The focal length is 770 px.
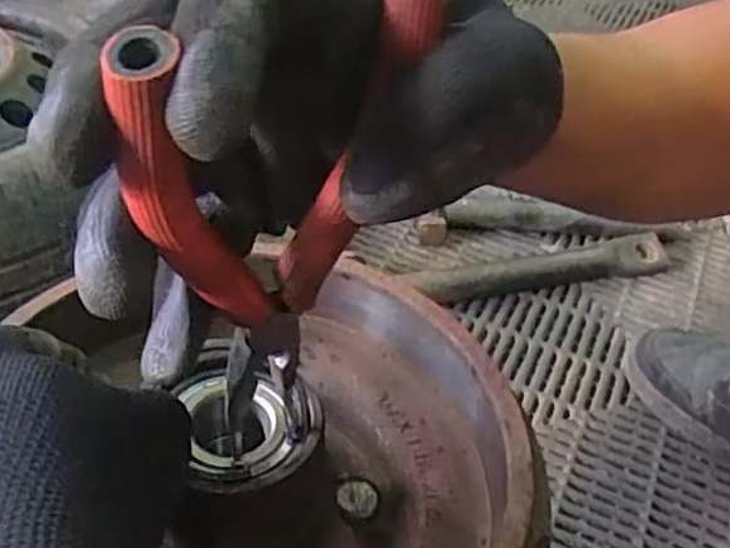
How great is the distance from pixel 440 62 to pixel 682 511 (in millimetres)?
508

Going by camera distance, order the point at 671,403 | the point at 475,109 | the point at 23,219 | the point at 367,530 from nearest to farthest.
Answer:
the point at 475,109 → the point at 367,530 → the point at 23,219 → the point at 671,403

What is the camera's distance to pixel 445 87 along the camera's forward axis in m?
0.18

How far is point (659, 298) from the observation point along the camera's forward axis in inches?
30.40

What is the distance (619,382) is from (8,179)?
519 millimetres

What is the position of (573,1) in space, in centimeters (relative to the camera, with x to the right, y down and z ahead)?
(35.1, -45.8, 135.3)

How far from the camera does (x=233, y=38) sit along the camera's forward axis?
0.492 feet

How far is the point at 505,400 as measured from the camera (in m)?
0.30

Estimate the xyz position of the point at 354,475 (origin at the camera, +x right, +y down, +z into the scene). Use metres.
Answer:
(-0.004, 0.088, 0.335)

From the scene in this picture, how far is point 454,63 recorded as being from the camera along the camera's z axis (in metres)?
0.19

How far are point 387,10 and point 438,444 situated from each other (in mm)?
203

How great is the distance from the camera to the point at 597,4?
4.528 ft

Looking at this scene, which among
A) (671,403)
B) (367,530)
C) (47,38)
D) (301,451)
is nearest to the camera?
(301,451)

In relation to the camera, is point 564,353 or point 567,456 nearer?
point 567,456

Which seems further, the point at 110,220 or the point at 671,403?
the point at 671,403

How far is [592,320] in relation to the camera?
74.2 cm

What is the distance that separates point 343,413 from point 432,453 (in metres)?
0.05

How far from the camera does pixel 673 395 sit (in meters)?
0.63

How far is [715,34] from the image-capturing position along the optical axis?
1.134 feet

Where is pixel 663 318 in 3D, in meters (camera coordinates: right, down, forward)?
(0.287, 0.043, 0.762)

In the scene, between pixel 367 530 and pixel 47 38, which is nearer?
pixel 367 530

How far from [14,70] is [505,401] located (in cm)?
58.4

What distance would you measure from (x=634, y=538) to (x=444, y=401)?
292 mm
